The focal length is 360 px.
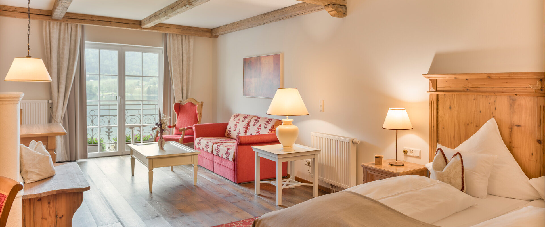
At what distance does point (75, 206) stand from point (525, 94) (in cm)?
334

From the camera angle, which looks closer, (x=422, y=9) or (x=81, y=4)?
(x=422, y=9)

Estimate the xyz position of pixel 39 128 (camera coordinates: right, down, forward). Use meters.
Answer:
(-2.81, 0.18, 4.32)

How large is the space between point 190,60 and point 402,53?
447 cm

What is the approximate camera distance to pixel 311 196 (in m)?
4.20

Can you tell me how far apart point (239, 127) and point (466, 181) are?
3745 millimetres

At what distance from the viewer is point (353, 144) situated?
399cm

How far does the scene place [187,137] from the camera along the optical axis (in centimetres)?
603

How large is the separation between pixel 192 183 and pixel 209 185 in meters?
0.25

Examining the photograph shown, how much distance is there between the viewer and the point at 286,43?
16.8 feet

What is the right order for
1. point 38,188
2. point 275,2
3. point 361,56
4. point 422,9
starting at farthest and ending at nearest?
point 275,2, point 361,56, point 422,9, point 38,188

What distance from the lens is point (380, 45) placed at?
3.71 m

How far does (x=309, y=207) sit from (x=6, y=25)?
567cm

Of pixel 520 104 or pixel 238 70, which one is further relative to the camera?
pixel 238 70

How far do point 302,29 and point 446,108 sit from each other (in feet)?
7.63

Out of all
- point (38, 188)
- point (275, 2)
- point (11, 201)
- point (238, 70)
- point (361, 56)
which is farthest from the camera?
point (238, 70)

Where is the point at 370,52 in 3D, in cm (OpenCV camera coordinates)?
(105, -65, 382)

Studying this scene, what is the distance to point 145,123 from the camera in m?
6.73

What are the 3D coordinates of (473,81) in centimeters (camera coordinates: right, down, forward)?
(160, -25, 286)

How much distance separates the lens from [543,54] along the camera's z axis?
98.3 inches

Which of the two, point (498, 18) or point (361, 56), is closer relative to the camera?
point (498, 18)

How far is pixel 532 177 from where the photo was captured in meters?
2.51

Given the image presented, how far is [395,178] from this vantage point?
253 centimetres
